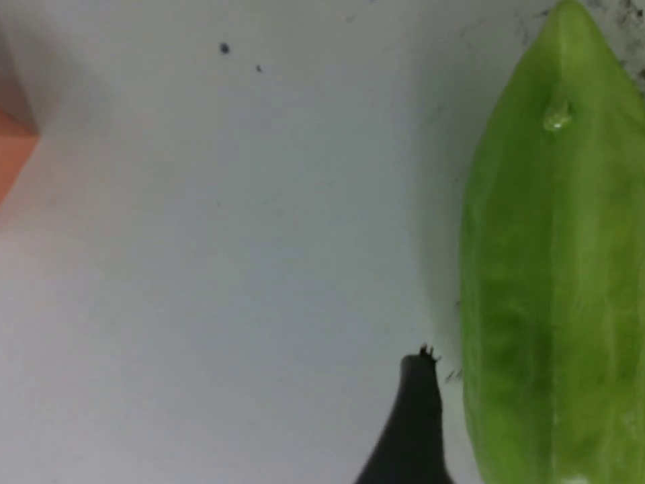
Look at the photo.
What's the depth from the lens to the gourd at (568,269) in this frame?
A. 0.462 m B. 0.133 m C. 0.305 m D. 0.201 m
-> B.
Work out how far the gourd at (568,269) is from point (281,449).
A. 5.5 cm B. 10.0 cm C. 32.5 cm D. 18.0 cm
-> B.
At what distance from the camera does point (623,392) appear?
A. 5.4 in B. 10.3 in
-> A.
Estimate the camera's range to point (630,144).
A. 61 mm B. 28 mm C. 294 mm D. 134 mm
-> D.
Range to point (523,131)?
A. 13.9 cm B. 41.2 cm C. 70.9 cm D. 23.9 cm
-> A.
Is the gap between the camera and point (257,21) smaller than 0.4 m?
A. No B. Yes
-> B.
